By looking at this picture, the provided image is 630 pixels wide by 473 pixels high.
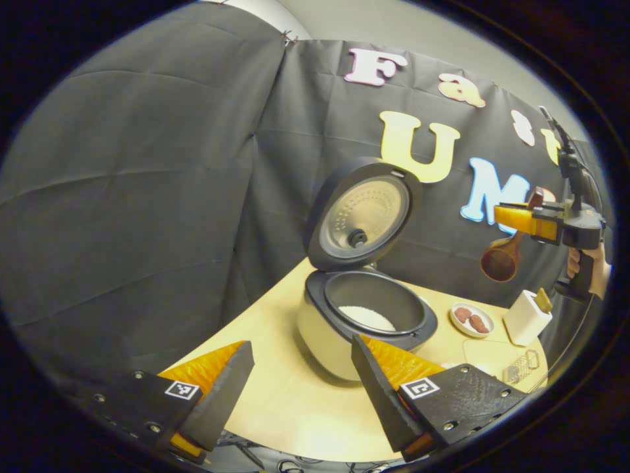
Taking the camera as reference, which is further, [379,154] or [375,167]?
[379,154]

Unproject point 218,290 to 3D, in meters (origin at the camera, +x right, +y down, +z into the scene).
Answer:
(-0.430, 0.276, 0.844)

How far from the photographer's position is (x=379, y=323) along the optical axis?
44.5cm

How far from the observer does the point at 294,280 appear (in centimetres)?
69.8

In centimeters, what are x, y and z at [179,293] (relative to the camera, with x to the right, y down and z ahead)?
(-52.1, 24.7, 66.0)

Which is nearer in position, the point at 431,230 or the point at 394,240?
the point at 394,240

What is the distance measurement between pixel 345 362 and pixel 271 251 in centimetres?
75.4

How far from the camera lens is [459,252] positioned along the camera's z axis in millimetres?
768

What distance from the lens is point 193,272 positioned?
0.711 meters

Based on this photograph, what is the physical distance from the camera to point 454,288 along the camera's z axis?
2.642 ft

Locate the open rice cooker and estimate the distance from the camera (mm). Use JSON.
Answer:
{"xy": [367, 316], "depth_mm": 462}

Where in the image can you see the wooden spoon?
[504,257]

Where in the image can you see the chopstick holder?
[526, 318]

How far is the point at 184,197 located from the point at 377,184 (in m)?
0.621

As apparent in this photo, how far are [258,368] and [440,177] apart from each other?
36.14 inches

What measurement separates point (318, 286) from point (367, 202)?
0.684 ft

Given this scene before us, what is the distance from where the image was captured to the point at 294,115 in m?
0.788

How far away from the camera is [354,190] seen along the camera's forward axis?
336 millimetres

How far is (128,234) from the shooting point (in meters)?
0.451

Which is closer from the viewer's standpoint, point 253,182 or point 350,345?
point 350,345
